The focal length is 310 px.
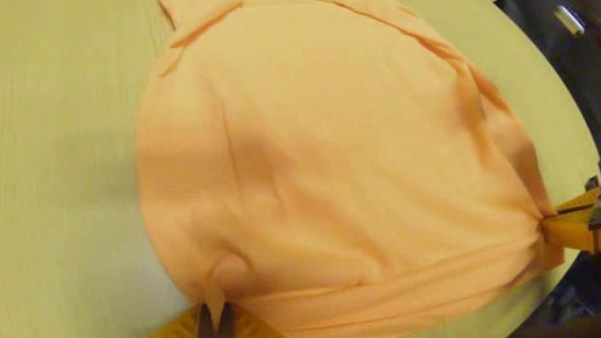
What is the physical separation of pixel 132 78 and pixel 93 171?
0.267 feet

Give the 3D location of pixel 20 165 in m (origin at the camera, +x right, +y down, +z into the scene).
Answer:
(-0.173, -0.006, 0.128)

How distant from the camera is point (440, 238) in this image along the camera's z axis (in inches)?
7.21

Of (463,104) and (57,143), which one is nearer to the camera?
(57,143)

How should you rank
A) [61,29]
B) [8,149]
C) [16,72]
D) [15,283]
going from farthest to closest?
1. [61,29]
2. [16,72]
3. [8,149]
4. [15,283]

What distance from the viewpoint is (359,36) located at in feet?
0.80

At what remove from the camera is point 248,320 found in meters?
0.12

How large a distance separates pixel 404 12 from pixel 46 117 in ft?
1.15

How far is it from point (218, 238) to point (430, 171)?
0.15 metres

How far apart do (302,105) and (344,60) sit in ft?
0.22

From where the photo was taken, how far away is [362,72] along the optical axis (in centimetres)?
22.3

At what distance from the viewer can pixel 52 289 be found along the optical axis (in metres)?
0.11

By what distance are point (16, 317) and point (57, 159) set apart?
0.12 m

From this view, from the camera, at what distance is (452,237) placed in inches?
7.34

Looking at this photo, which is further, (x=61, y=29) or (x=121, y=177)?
(x=61, y=29)

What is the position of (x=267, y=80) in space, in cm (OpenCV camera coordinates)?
(-2.0, -6.8, 19.5)

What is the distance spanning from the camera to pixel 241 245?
0.479 feet

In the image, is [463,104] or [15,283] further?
[463,104]

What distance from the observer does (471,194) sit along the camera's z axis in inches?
8.08

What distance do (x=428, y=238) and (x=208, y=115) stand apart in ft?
0.54

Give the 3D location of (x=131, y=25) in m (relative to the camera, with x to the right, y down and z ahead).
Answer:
(-0.131, -0.142, 0.198)

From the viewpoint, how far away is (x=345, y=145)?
0.622 ft

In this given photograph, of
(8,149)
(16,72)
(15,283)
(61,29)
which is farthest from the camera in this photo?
(61,29)
